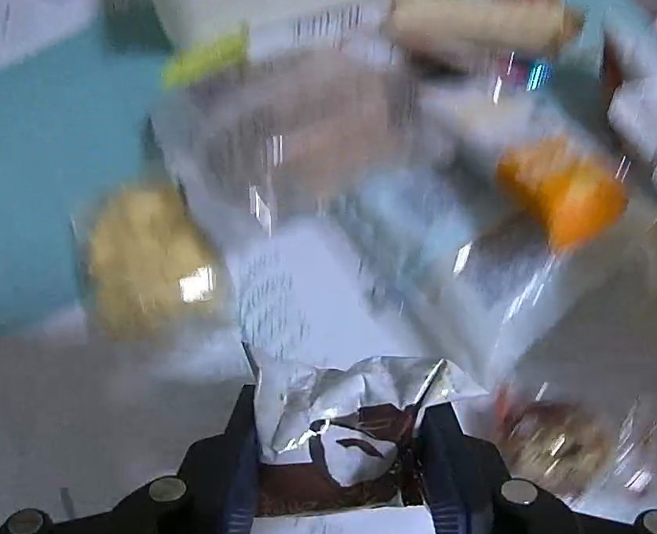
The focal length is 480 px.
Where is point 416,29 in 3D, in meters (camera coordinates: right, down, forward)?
(0.053, -0.146, 0.268)

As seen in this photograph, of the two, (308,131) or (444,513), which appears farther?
(308,131)

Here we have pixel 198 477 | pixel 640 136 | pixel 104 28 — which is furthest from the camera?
pixel 104 28

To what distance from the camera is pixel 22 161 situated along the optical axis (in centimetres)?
25.9

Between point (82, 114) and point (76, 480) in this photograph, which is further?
point (82, 114)

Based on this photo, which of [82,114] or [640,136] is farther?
[82,114]

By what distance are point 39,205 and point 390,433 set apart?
244 mm

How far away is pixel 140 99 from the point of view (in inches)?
10.78

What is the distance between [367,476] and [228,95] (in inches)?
6.24

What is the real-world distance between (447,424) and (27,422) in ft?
0.686

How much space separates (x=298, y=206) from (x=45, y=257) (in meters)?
0.148

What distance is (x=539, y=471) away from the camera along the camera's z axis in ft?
0.531

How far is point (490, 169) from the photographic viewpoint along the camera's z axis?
18.8 cm

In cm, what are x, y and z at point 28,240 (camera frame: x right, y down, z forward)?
(-17.1, -1.6, 23.8)

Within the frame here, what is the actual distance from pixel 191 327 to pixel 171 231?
4.6cm

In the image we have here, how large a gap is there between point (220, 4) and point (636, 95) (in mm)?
241

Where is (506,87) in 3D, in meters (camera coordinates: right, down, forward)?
(0.100, -0.102, 0.247)

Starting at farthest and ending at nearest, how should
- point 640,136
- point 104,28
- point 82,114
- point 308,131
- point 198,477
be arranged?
point 104,28 → point 82,114 → point 640,136 → point 308,131 → point 198,477

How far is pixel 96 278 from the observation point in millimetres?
198

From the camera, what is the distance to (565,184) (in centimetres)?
17.2

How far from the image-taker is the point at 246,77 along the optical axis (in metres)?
0.199

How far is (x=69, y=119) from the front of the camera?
27.0cm

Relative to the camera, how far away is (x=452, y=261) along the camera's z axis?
0.646 ft
